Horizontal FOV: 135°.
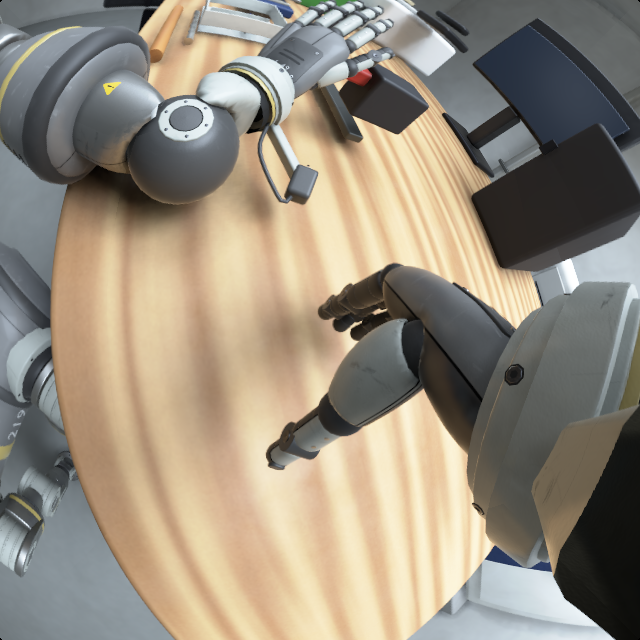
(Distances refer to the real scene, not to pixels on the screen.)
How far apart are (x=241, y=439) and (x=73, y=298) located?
0.14 m

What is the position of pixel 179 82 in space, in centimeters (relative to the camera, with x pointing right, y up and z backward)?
(-16.1, 27.2, -19.6)

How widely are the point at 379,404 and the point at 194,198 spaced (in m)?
0.15

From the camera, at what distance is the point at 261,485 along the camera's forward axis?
156mm

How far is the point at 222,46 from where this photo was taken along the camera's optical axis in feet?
0.81

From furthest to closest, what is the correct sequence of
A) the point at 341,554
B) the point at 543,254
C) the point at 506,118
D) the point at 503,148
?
1. the point at 503,148
2. the point at 506,118
3. the point at 543,254
4. the point at 341,554

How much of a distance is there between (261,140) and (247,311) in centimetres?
12.3

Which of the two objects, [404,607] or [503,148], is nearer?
[404,607]

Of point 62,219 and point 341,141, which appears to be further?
point 341,141

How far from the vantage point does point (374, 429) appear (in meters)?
0.21

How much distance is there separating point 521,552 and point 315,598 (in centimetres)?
22.8

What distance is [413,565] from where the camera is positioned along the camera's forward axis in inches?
7.67

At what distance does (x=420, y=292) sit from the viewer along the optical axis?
0.08 metres

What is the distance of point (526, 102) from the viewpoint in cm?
44.4

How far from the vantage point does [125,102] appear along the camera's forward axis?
0.280 feet

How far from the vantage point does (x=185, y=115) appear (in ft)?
0.34

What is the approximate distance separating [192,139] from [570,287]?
1481mm

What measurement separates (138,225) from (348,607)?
36.7 centimetres

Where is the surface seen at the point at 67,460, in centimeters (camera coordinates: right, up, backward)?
(-75.1, -41.8, -47.8)

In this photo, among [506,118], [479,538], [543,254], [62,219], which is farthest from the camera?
[506,118]

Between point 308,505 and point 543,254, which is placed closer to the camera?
point 308,505

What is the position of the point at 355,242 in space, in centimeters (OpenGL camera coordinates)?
(3.5, 7.6, -25.7)

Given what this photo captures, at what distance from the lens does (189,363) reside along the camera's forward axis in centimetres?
15.5
